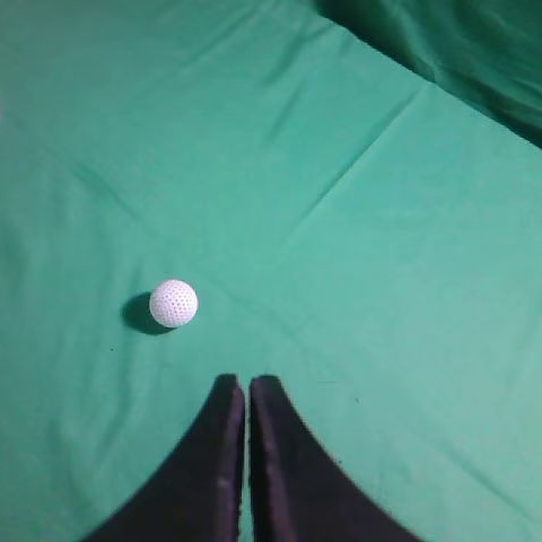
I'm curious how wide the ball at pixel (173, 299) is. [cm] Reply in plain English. That'd be about 4.0 centimetres.
